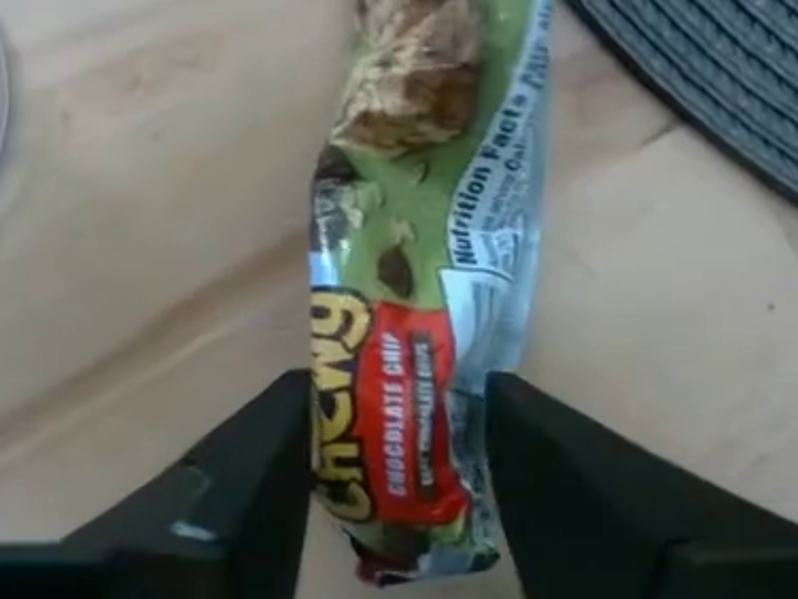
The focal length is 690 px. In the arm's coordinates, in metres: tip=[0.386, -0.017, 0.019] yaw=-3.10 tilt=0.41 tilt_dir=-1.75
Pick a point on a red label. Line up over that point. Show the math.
Red label: at (400, 466)
Where the gripper would land: (400, 399)
Gap right in the image ≈ -0.003 m
Gap up in the image ≈ -0.007 m
Image right, in the arm's axes = (cos(yaw), sin(yaw)) = (cos(-3.10), sin(-3.10)) = (-0.999, -0.042)
Image up, in the arm's axes = (-sin(yaw), cos(yaw)) = (0.042, -0.999)
Move = gap right × image right + gap up × image up = -0.003 × (-0.999, -0.042) + (-0.007) × (0.042, -0.999) = (0.003, 0.007) m
New position = tip + move = (0.386, -0.017) + (0.003, 0.007) = (0.389, -0.010) m
Distance to move = √(0.003² + 0.007²) = 0.008 m
Lined up before the move (within 0.02 m)? 0.008 < 0.02, so yes
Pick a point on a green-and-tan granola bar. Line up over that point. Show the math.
Green-and-tan granola bar: at (427, 255)
Where the gripper would land: (400, 399)
Gap right in the image ≈ 0.002 m
Gap up in the image ≈ 0.022 m
Image right, in the arm's axes = (cos(yaw), sin(yaw)) = (cos(-3.10), sin(-3.10)) = (-0.999, -0.042)
Image up, in the arm's axes = (-sin(yaw), cos(yaw)) = (0.042, -0.999)
Move = gap right × image right + gap up × image up = 0.002 × (-0.999, -0.042) + 0.022 × (0.042, -0.999) = (-0.001, -0.022) m
New position = tip + move = (0.386, -0.017) + (-0.001, -0.022) = (0.385, -0.039) m
Distance to move = √((-0.001)² + (-0.022)²) = 0.022 m
Lined up before the move (within 0.02 m)? 0.022 ≥ 0.02, so no
